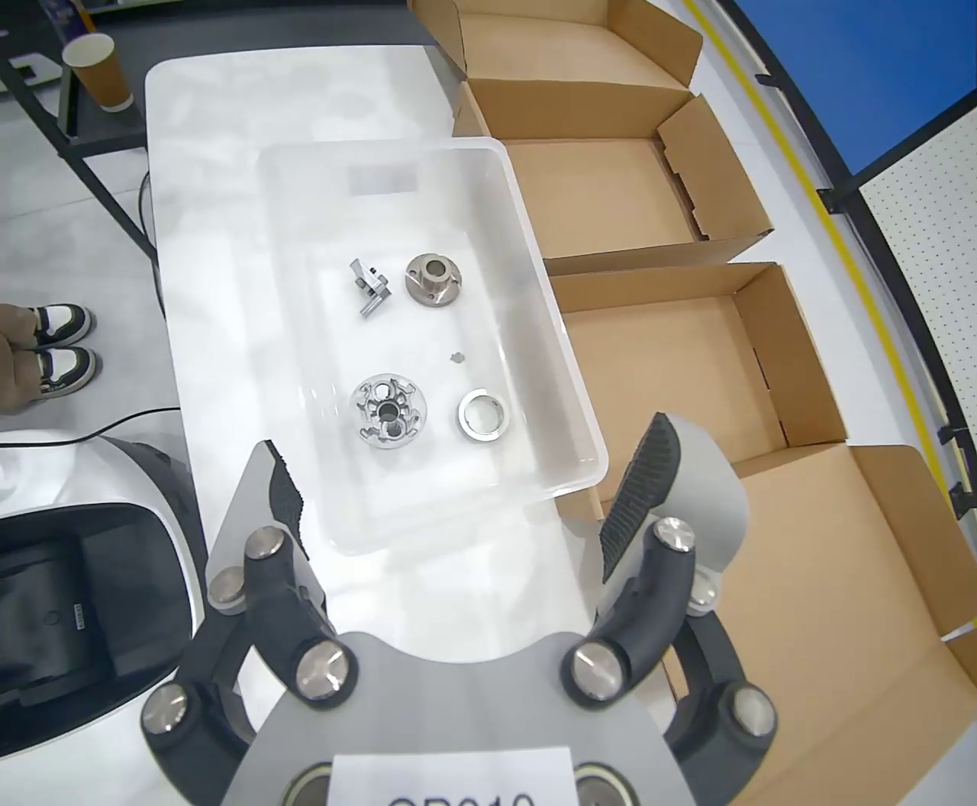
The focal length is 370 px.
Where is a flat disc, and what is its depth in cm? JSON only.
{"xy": [390, 408], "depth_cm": 28.3}
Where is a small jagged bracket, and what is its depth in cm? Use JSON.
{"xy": [371, 290], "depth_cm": 34.2}
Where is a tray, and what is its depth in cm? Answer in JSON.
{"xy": [525, 229], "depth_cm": 29.5}
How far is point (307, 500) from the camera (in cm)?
29.0
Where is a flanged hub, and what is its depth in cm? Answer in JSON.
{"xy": [432, 280], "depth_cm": 34.6}
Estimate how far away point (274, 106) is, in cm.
37.6
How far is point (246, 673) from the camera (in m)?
0.245
